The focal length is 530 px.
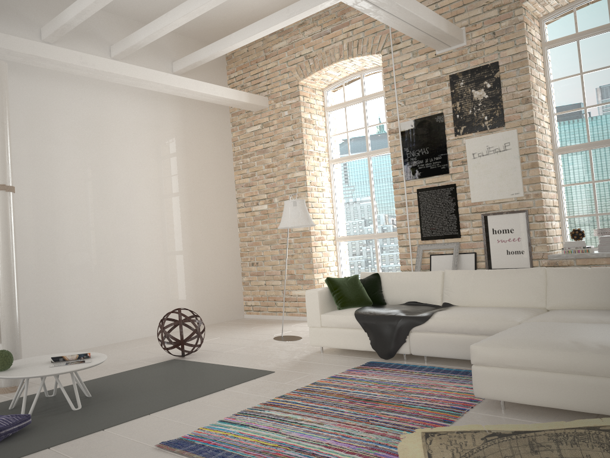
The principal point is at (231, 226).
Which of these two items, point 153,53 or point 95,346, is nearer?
point 95,346

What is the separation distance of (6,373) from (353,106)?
6496mm

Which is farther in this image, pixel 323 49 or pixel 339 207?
pixel 339 207

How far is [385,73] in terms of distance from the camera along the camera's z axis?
288 inches

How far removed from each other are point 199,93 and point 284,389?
488 centimetres

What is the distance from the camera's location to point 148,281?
7878mm

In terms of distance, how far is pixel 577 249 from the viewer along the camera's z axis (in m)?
5.75

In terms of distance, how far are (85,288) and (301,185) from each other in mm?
3605

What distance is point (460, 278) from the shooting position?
5322 mm

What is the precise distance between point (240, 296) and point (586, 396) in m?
6.51

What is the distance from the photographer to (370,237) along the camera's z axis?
8.21 meters

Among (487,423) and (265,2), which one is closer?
(487,423)

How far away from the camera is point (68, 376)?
5397 millimetres

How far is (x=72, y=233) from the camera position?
279 inches

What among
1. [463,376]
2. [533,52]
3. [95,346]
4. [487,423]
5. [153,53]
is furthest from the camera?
[153,53]

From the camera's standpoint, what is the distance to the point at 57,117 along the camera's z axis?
7072 mm

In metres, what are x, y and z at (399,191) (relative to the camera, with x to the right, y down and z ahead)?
(2.26, -0.47, 7.17)

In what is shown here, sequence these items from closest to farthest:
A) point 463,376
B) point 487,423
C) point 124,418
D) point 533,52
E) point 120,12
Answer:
point 487,423 < point 124,418 < point 463,376 < point 533,52 < point 120,12

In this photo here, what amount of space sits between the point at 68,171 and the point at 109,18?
2439 mm

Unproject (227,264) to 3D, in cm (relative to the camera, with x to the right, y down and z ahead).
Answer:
(-8, 65, 905)

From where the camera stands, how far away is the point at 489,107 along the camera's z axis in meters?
6.33

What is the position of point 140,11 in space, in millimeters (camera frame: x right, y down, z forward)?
(-1348, -3167, 7823)

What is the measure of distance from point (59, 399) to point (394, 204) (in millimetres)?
5549
